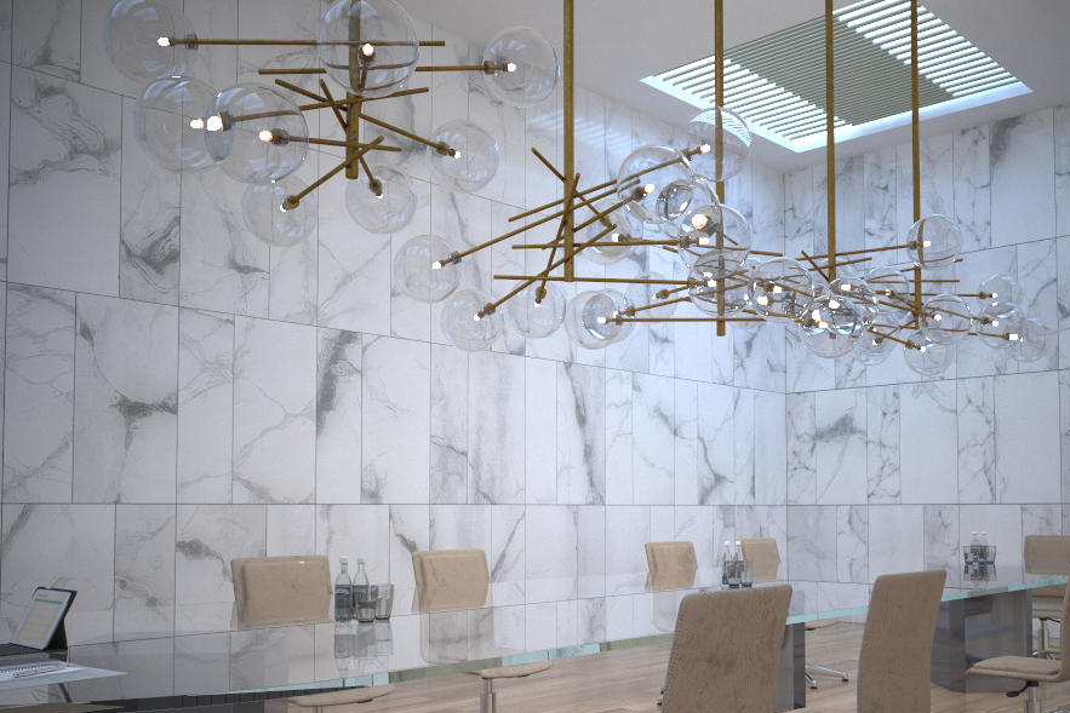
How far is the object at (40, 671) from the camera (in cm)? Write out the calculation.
Edges: (5, 675), (76, 665)
Physical span ≈ 16.1 cm
Apparent span = √((76 - 5)² + (675 - 665)²) = 72 px
Focal length ≈ 1070 px
Depth = focal length · physical span / apparent span = 1070 · 16.1 / 72 = 239.3 cm
